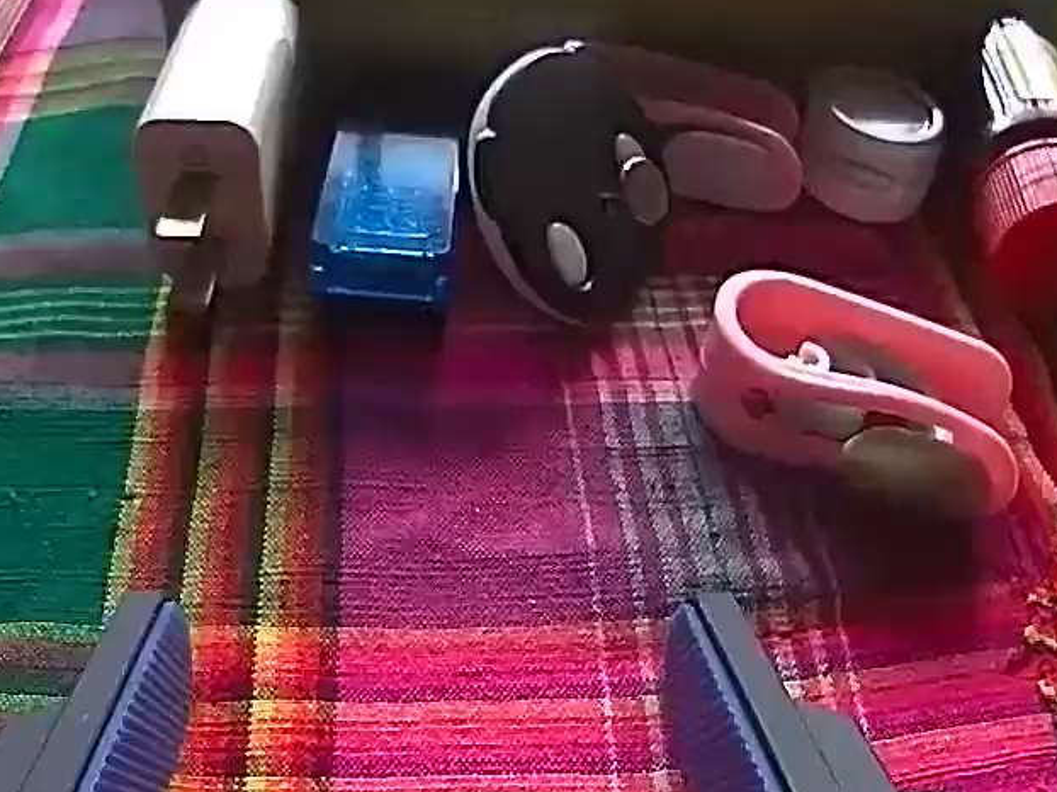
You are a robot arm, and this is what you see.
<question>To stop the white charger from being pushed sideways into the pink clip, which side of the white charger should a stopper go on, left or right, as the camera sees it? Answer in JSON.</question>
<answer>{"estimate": "right"}</answer>
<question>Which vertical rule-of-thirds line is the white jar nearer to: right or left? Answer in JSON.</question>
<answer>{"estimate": "right"}</answer>
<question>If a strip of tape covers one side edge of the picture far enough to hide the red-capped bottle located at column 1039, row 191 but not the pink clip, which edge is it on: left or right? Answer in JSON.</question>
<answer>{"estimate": "right"}</answer>
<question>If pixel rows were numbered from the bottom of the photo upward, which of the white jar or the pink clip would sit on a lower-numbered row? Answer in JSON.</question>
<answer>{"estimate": "the pink clip"}</answer>
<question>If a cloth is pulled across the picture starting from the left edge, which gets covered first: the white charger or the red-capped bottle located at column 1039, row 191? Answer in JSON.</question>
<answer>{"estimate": "the white charger"}</answer>
